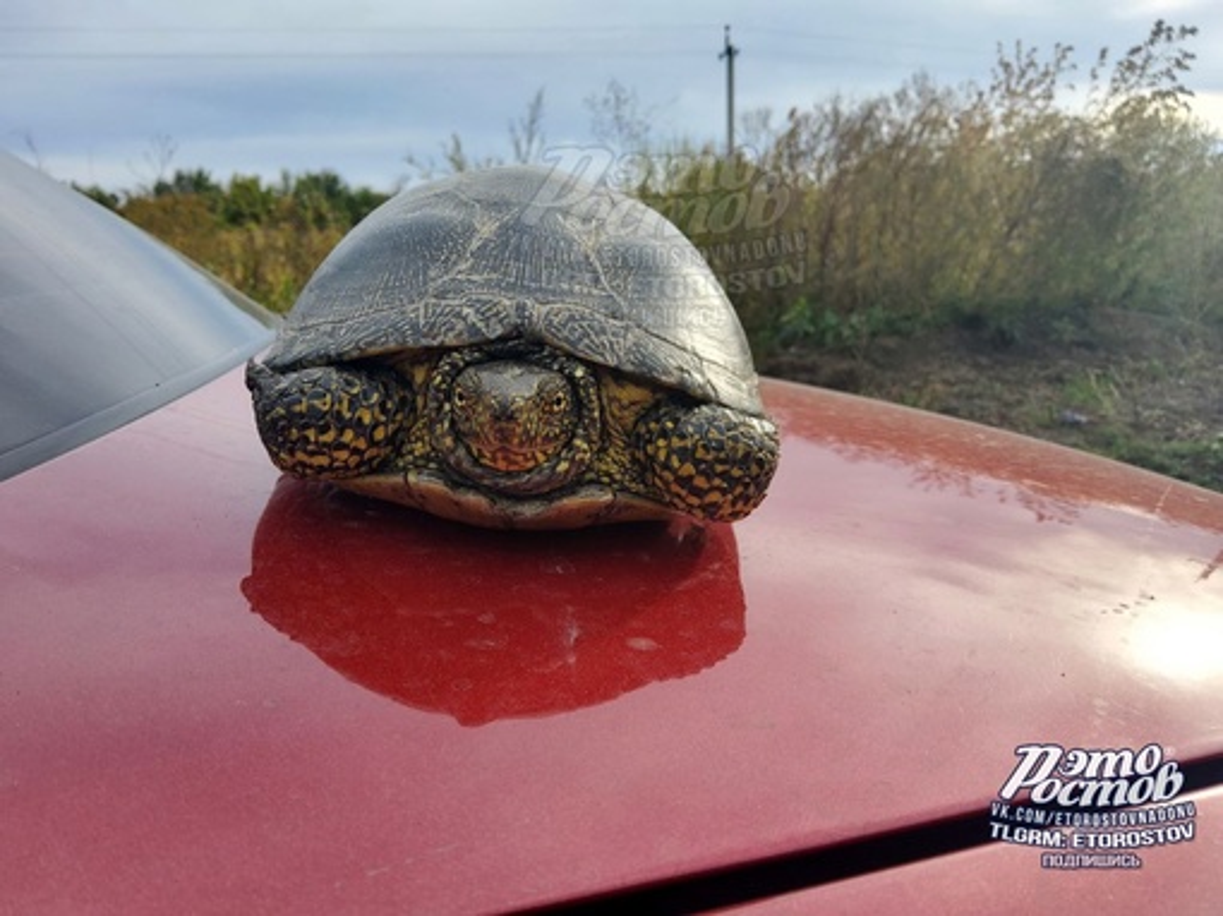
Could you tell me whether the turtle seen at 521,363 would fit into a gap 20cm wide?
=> yes
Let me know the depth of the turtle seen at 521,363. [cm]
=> 36.0cm
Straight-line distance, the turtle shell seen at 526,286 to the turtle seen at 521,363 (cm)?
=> 1.9cm
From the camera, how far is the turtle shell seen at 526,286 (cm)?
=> 35.8cm
